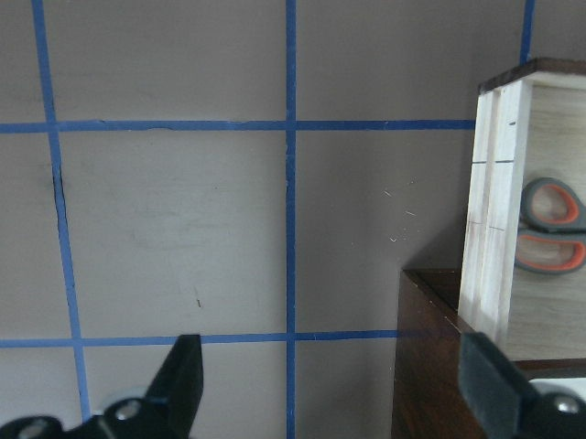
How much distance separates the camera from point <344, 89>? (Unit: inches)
17.5 inches
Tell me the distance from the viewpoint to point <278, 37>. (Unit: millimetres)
424 millimetres
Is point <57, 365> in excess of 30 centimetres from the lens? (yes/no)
Yes
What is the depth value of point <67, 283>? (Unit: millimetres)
450 millimetres
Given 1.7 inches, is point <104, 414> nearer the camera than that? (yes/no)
No
